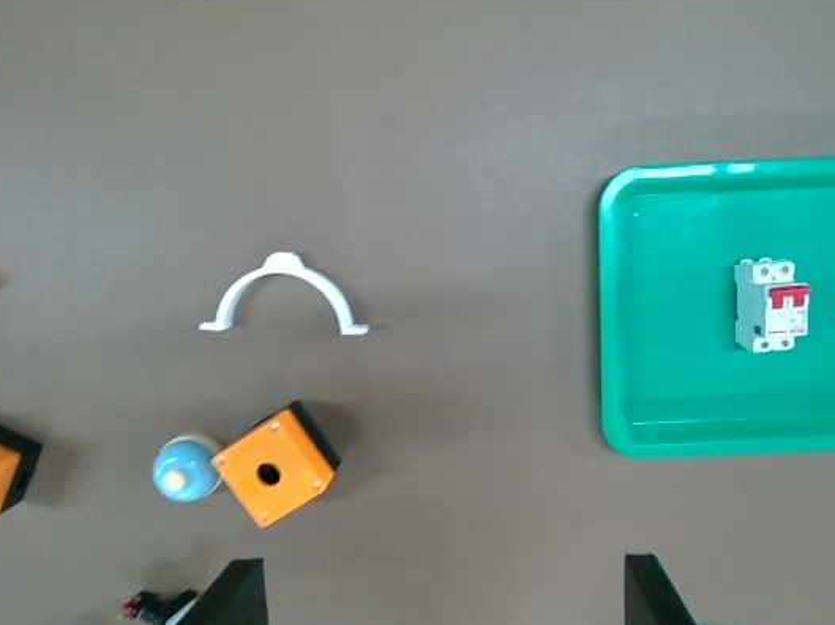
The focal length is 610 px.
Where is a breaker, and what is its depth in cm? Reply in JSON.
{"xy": [774, 302], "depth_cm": 49.9}
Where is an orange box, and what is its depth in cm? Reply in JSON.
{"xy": [283, 461], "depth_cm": 53.3}
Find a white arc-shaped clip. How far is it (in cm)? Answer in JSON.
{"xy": [286, 264], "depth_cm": 55.0}
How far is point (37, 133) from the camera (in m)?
0.542
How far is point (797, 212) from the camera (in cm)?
55.1
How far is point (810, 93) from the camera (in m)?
0.530
